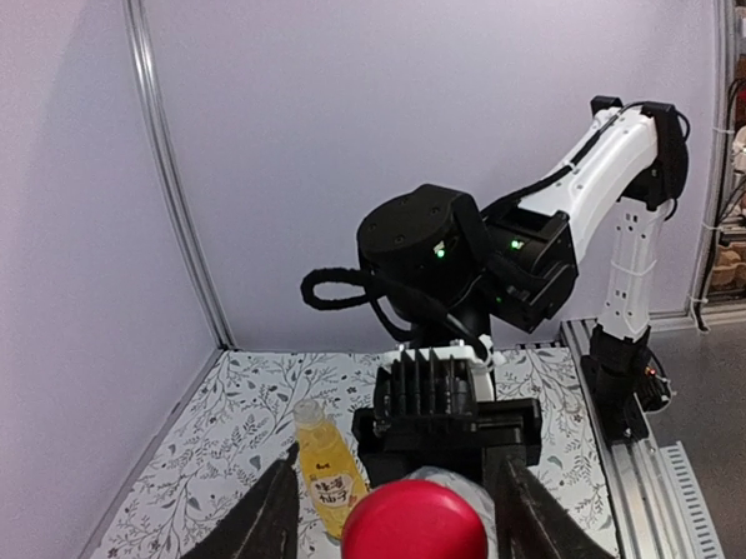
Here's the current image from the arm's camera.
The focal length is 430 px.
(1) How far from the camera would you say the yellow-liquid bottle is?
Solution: about 40.4 centimeters
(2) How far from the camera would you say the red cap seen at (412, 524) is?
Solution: about 7.9 centimeters
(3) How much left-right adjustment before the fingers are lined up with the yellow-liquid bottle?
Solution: 6.5 centimeters left
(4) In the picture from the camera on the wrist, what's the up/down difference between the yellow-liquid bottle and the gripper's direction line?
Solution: 29.3 centimeters down
